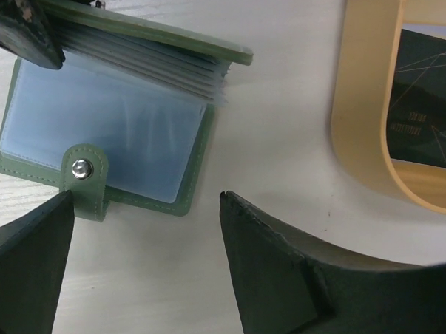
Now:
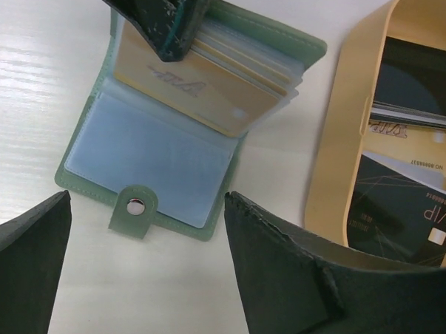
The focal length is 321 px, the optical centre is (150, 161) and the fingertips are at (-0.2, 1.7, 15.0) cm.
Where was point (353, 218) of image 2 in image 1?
[398, 121]
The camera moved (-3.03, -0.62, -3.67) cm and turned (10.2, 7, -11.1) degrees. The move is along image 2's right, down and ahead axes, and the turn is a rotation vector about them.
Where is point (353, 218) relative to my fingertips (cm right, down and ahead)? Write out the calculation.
In image 1: (398, 121)
Lens distortion: small
Without the rotation = (398, 121) rotated by (-10.2, -7, 11.1) degrees = (339, 220)
Disparity in x = 339 - 353 = -14 px
Pixels from centre = 339 - 150 = 189 px
Depth = (focal length * move right - pixels from centre * move ahead) / disparity = (321 * (-3.03) - 189 * (-3.67)) / (-14) = (-972.63 - (-693.63)) / (-14) = -279 / (-14) = 19.9 cm
Right of the camera ≈ 12.8 cm
Down from the camera ≈ 3.6 cm
Offset = (right, down, depth) - fingertips = (12.8, 3.6, 19.9) - (-0.2, 1.7, 15.0) = (13.0, 1.9, 4.9) cm
Would closing now pinch that exact spot? no
